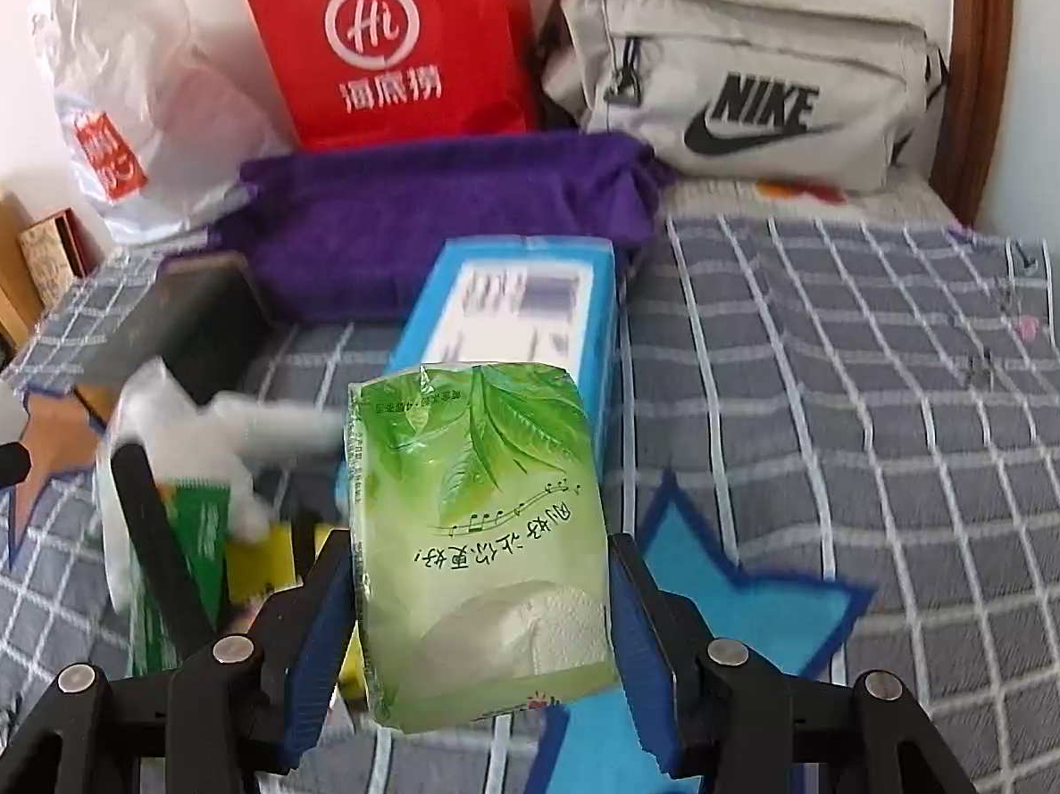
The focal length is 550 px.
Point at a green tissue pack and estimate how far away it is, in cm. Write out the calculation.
Pixel: (477, 512)
Edges: (354, 554), (604, 532)
Apparent span = √((604 - 354)² + (554 - 532)²) = 251 px
True span ≈ 5.2 cm
Distance from the camera = focal length · true span / apparent span = 550 · 5.2 / 251 = 11.4 cm
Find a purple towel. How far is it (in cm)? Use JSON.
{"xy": [338, 234], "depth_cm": 42.6}
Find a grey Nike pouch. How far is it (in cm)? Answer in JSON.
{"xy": [745, 81], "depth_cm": 34.0}
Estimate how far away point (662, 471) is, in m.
0.236
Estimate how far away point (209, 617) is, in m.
0.182
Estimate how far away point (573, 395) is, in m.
0.127
